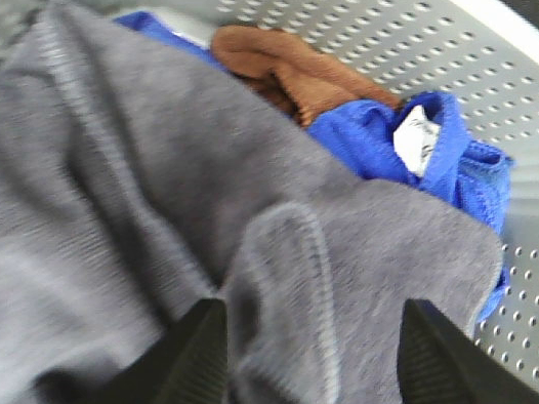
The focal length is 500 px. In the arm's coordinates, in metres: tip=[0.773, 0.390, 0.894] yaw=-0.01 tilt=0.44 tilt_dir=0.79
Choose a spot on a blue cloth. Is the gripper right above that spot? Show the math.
Blue cloth: at (467, 171)
Spot straight below the gripper: (260, 284)
Error right in the image ~ 0.125 m
Error up in the image ~ 0.042 m
Image right, in the arm's axes = (cos(yaw), sin(yaw)) = (cos(-0.01), sin(-0.01)) = (1.000, -0.010)
Image up, in the arm's axes = (-sin(yaw), cos(yaw)) = (0.010, 1.000)
Move = error right * image right + error up * image up = 0.125 * (1.000, -0.010) + 0.042 * (0.010, 1.000) = (0.125, 0.041) m
Target = tip + move = (0.773, 0.390) + (0.125, 0.041) = (0.898, 0.431) m
Length of the move = sqrt(0.125**2 + 0.041**2) = 0.132 m
Lined up (within 0.02 m)? 0.132 >= 0.02, so no
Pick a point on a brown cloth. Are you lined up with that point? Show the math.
Brown cloth: at (303, 81)
Spot straight below the gripper: (260, 284)
Error right in the image ~ 0.036 m
Error up in the image ~ 0.084 m
Image right, in the arm's axes = (cos(yaw), sin(yaw)) = (cos(-0.01), sin(-0.01)) = (1.000, -0.010)
Image up, in the arm's axes = (-sin(yaw), cos(yaw)) = (0.010, 1.000)
Move = error right * image right + error up * image up = 0.036 * (1.000, -0.010) + 0.084 * (0.010, 1.000) = (0.037, 0.084) m
Target = tip + move = (0.773, 0.390) + (0.037, 0.084) = (0.810, 0.474) m
Length of the move = sqrt(0.037**2 + 0.084**2) = 0.092 m
Lined up (within 0.02 m)? 0.092 >= 0.02, so no
